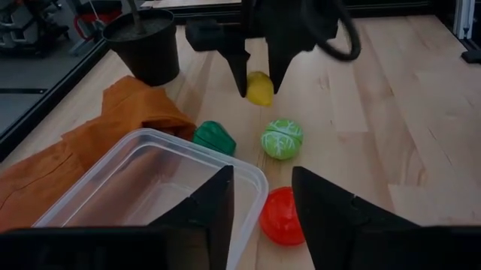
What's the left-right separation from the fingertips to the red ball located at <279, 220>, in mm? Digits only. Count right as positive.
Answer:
24
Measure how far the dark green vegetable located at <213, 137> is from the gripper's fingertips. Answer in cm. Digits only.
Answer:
19.2
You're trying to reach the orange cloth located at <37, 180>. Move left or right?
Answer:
left
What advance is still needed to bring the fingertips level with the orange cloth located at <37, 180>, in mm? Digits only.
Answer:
164
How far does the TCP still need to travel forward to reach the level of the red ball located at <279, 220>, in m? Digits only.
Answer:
0.083
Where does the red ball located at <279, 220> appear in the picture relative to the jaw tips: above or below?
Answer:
Below.
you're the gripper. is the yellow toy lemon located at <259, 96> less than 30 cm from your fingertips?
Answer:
Yes.
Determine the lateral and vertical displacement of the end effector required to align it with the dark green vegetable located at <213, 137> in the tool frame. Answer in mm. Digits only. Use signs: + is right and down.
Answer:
[-46, 46]
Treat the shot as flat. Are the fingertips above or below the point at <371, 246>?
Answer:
Above.
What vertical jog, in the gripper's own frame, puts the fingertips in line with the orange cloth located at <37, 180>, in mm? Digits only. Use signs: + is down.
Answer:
96
